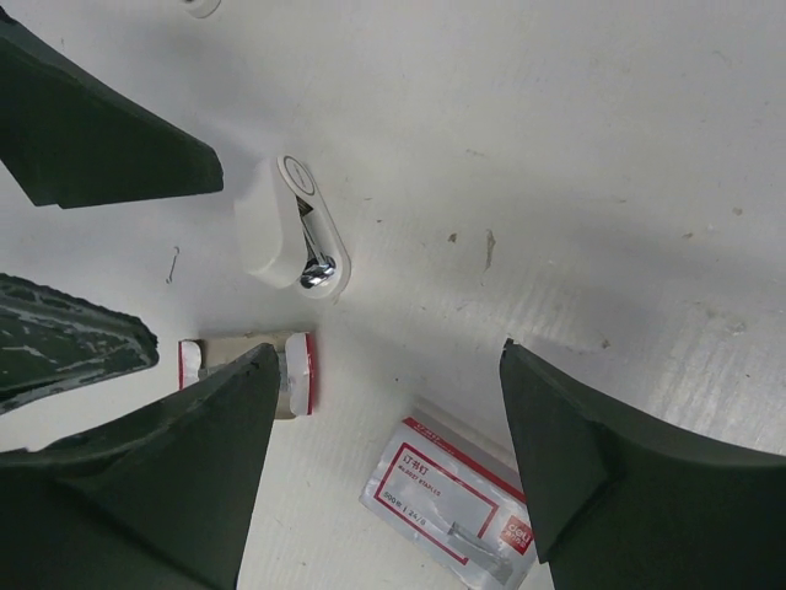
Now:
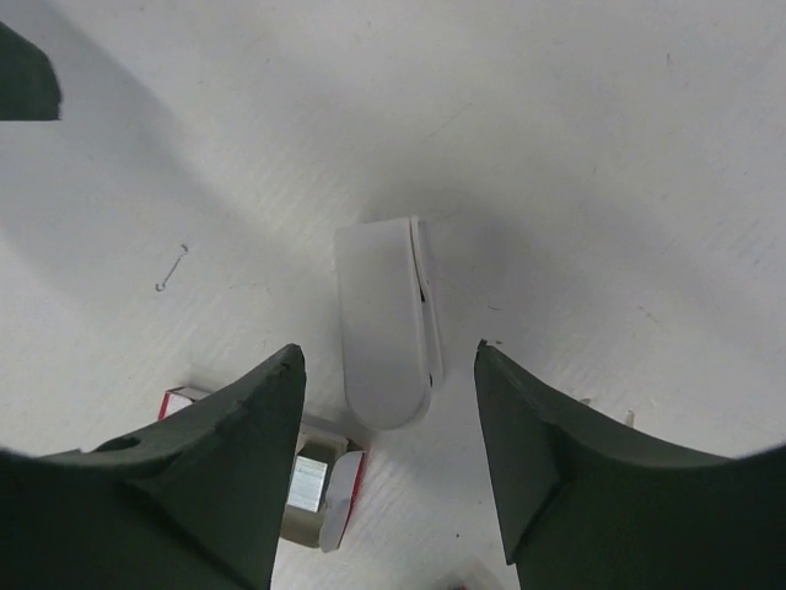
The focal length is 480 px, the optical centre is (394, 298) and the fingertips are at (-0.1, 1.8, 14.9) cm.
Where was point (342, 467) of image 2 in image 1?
[293, 348]
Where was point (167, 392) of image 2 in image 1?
[180, 341]
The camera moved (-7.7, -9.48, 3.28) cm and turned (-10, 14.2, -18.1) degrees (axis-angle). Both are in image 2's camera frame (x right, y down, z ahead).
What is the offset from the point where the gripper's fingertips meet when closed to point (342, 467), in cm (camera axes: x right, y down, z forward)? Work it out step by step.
Match in image 1: (293, 348)
Lens distortion: small
Without the rotation = (293, 348) rotated by (10, -14.2, 18.1) degrees = (162, 209)
Parallax in y = 209 − 467 = -258 px
Pixels from centre = 209 − 298 = -89 px
Depth = (focal length × move down − pixels from centre × move ahead) ÷ parallax = (480 × (-9.48) − (-89) × 3.28) ÷ (-258) = (-4550.4 − (-291.92)) ÷ (-258) = -4258.48 ÷ (-258) = 16.5 cm
Right of the camera = (x − centre x) × depth ÷ focal length = (342 − 394) × 16.5 ÷ 480 = -1.8 cm
Down from the camera = (y − centre y) × depth ÷ focal length = (467 − 298) × 16.5 ÷ 480 = 5.8 cm
From the fingertips = (right, down, depth) − fingertips = (-1.8, 5.8, 16.5) − (-0.1, 1.8, 14.9) = (-1.7, 4.0, 1.6) cm
If I closed now, would that point be between the fingertips? no
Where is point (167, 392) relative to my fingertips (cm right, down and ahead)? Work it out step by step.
Match in image 1: (180, 341)
Lens distortion: small
Without the rotation = (180, 341) rotated by (10, -14.2, 18.1) degrees = (24, 156)
Parallax in y = 156 − 392 = -236 px
Pixels from centre = 156 − 298 = -142 px
Depth = (focal length × move down − pixels from centre × move ahead) ÷ parallax = (480 × (-9.48) − (-142) × 3.28) ÷ (-236) = (-4550.4 − (-465.76)) ÷ (-236) = -4084.64 ÷ (-236) = 17.3 cm
Right of the camera = (x − centre x) × depth ÷ focal length = (167 − 394) × 17.3 ÷ 480 = -8.2 cm
Down from the camera = (y − centre y) × depth ÷ focal length = (392 − 298) × 17.3 ÷ 480 = 3.4 cm
From the fingertips = (right, down, depth) − fingertips = (-8.2, 3.4, 17.3) − (-0.1, 1.8, 14.9) = (-8.1, 1.6, 2.4) cm
If I closed now, would that point be between the fingertips? no
